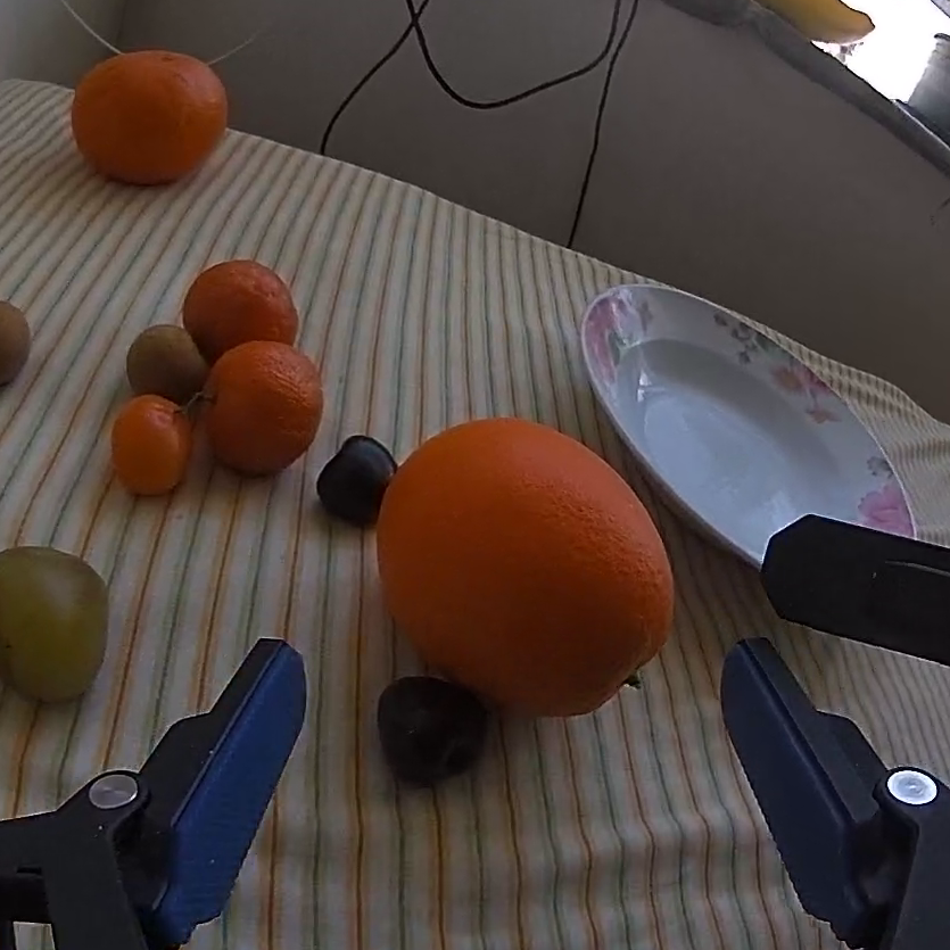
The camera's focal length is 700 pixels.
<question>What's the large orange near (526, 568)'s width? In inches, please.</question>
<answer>2.4 in.</answer>
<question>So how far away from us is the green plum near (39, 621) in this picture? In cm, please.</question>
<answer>11.1 cm.</answer>
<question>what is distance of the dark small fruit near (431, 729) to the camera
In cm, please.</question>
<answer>14.0 cm.</answer>
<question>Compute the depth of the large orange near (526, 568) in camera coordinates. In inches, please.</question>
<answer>5.4 in.</answer>
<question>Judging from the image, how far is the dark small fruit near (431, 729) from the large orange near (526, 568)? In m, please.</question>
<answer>0.041 m.</answer>
